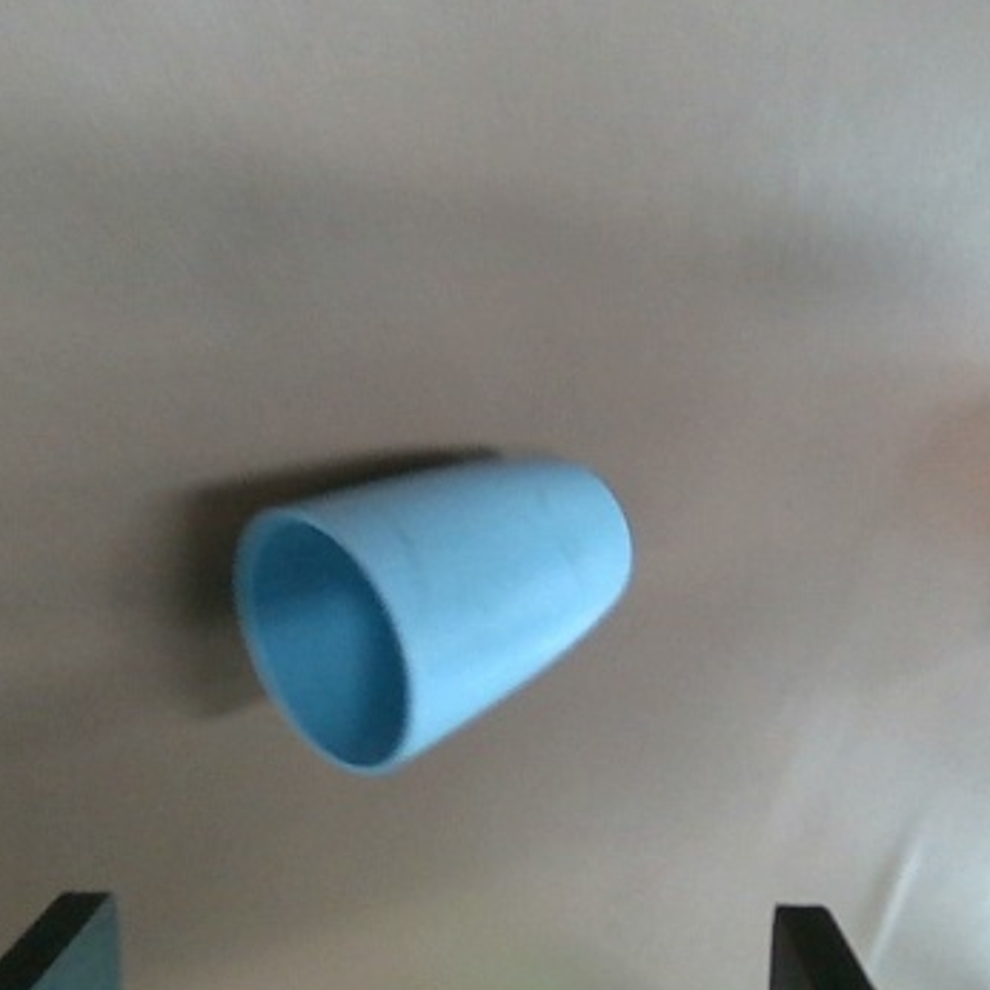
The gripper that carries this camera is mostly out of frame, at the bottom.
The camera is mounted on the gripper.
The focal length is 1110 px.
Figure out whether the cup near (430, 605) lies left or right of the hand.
left

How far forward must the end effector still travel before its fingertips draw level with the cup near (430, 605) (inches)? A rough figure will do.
5

